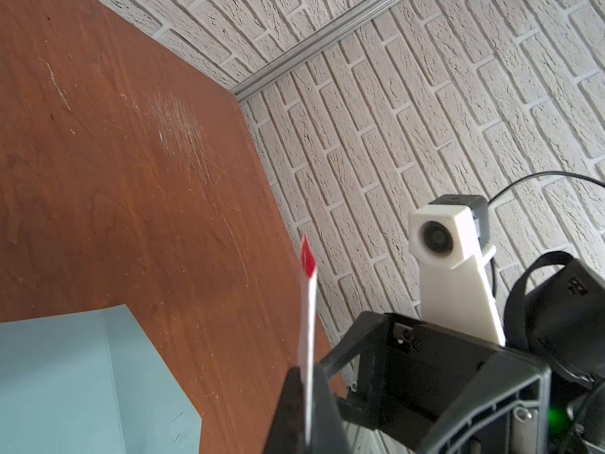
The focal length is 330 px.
Projected onto the approach axis, the distance from the fingertips to the light blue-grey envelope at pixel column 56, row 395 comes to 9.1 centimeters.
Aligning the TCP with the light blue-grey envelope at pixel column 56, row 395 requires a shift to the left.
Relative to where the jaws point in the wrist view, the light blue-grey envelope at pixel column 56, row 395 is 13.8 centimeters down.
